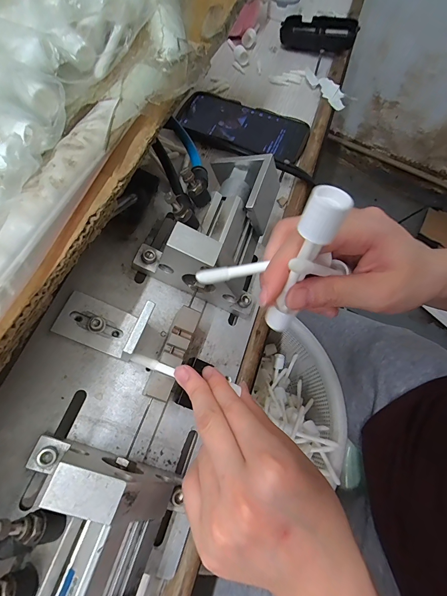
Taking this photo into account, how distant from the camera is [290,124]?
0.399 meters

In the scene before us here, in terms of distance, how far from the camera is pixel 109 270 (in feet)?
0.840

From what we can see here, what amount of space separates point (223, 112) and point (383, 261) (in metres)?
0.334

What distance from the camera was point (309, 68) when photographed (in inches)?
17.83

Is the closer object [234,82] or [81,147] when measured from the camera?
[81,147]

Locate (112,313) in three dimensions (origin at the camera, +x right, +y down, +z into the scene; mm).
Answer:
(-87, 12, 240)

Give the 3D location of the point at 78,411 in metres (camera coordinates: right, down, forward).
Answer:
(-0.105, 0.081, 0.220)

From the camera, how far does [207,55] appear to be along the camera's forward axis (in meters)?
0.237

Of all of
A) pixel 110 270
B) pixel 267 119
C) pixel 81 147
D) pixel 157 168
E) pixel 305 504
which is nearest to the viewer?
pixel 305 504

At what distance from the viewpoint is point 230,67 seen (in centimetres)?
45.7

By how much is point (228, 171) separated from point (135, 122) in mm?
105

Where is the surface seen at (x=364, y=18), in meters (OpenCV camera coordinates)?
(0.457, -0.903, 0.989)

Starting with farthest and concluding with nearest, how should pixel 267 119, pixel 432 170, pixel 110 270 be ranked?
pixel 432 170, pixel 267 119, pixel 110 270

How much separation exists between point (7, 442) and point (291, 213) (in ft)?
1.078

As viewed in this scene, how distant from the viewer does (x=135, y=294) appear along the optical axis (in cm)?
25.6

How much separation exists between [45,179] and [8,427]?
16.3 cm

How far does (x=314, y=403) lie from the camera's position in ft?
1.589

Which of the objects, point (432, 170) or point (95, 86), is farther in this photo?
point (432, 170)

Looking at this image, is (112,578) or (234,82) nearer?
(112,578)

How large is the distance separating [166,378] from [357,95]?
153.4cm

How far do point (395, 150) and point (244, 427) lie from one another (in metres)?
1.457

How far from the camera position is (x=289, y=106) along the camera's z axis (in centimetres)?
42.7

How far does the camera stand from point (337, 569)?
15.5 cm
